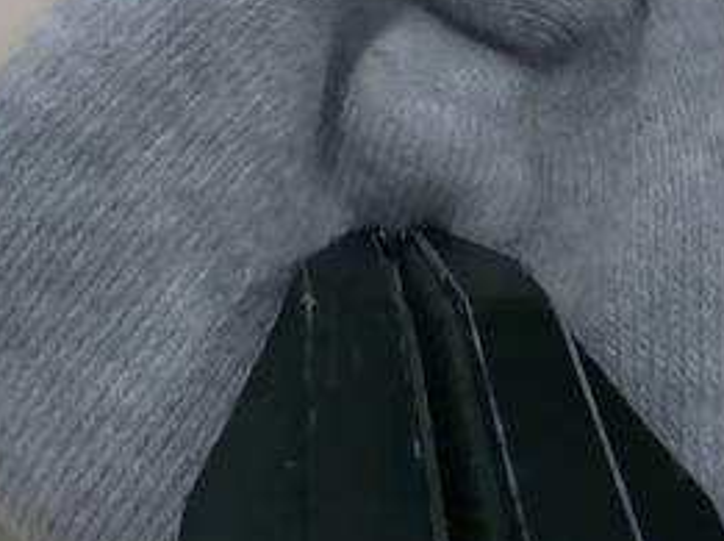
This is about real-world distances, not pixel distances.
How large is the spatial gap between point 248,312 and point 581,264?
31 millimetres

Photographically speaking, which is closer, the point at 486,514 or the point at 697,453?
the point at 486,514

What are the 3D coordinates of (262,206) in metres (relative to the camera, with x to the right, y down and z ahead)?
(-0.009, -0.005, 0.091)

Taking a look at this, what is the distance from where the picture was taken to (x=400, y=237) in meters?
0.10

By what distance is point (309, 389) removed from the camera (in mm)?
69

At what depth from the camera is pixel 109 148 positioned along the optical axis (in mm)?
84

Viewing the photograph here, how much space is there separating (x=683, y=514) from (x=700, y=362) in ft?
0.09

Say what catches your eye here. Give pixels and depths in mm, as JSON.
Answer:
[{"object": "socks", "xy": [112, 237], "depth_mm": 84}]

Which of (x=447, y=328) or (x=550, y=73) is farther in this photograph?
(x=550, y=73)

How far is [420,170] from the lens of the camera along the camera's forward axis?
0.10 m

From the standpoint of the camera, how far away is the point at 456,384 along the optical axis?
0.240 feet

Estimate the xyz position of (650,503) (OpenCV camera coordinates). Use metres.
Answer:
(0.017, 0.014, 0.067)

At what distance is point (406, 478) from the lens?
64 millimetres

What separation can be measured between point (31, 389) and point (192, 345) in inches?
0.49

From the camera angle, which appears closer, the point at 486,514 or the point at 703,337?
the point at 486,514

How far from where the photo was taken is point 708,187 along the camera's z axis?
0.323 ft

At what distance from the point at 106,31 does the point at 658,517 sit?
54 millimetres

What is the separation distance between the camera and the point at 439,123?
0.332 feet
